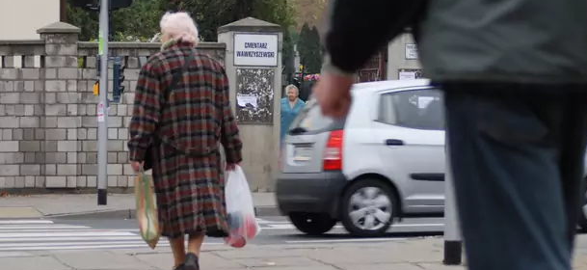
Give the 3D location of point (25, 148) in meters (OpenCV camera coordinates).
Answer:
(-3.92, 0.19, 17.83)

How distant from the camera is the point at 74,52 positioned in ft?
58.3

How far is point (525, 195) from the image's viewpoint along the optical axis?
7.71 feet

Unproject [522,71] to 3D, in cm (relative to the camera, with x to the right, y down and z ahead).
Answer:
(44, -12, 233)

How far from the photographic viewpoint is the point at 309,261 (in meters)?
8.14

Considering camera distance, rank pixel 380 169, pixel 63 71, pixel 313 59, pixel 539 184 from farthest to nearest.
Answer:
pixel 313 59, pixel 63 71, pixel 380 169, pixel 539 184

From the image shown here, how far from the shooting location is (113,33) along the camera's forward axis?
1674 inches

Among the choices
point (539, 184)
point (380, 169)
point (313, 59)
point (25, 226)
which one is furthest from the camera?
point (313, 59)

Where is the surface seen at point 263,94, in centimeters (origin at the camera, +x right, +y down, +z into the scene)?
(-45, -61, 1820)

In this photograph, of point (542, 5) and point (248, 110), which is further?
point (248, 110)

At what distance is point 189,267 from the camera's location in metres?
7.12

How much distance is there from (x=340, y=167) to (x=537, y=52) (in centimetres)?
907

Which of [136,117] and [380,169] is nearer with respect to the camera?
[136,117]

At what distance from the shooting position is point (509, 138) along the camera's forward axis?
234 centimetres

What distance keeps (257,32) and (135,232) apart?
241 inches

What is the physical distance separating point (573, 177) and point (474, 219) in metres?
0.27

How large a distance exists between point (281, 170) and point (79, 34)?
700 cm

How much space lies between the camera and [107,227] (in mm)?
13743

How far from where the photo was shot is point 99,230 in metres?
12.9

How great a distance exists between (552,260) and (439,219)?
11.1 meters

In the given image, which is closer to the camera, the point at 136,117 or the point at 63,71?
the point at 136,117

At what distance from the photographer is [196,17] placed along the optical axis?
1457 inches

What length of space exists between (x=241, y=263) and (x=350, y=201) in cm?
336
